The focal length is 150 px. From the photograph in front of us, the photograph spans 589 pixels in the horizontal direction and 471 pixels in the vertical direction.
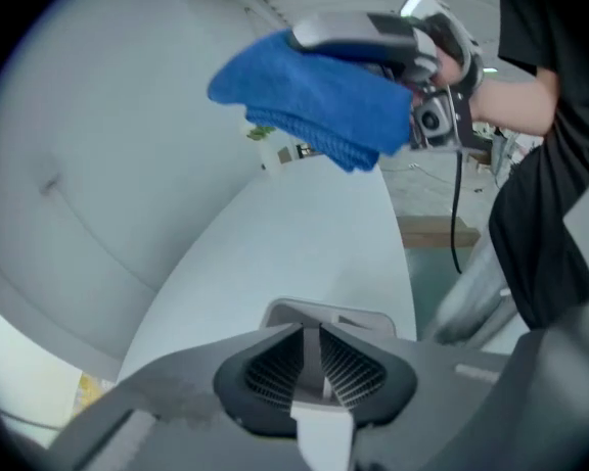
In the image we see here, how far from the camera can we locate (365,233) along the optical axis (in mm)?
296

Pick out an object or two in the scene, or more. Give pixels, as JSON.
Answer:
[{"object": "cloth", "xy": [319, 98]}, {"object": "box", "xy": [328, 317]}]

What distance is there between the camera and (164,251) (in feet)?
1.65

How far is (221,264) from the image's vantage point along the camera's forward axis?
370 millimetres

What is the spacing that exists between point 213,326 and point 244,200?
1.598ft

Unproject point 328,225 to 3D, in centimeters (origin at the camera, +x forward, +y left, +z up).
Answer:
(34.9, -7.8, 2.4)

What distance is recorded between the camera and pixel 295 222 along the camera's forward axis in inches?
15.68

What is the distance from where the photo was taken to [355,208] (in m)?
0.36

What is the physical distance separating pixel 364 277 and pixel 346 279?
0.099 feet

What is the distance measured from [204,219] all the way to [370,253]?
701 millimetres

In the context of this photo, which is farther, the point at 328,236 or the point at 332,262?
the point at 328,236

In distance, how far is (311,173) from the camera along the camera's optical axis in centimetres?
62.0

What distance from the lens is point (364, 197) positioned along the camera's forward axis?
15.35 inches

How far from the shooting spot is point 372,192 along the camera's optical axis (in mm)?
399

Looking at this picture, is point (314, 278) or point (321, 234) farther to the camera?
point (321, 234)

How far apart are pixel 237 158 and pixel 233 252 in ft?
2.29

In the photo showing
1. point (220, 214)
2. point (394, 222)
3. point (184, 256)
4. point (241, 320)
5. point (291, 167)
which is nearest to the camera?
point (241, 320)

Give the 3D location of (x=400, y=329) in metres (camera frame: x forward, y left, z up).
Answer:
(0.156, -0.138, -0.124)
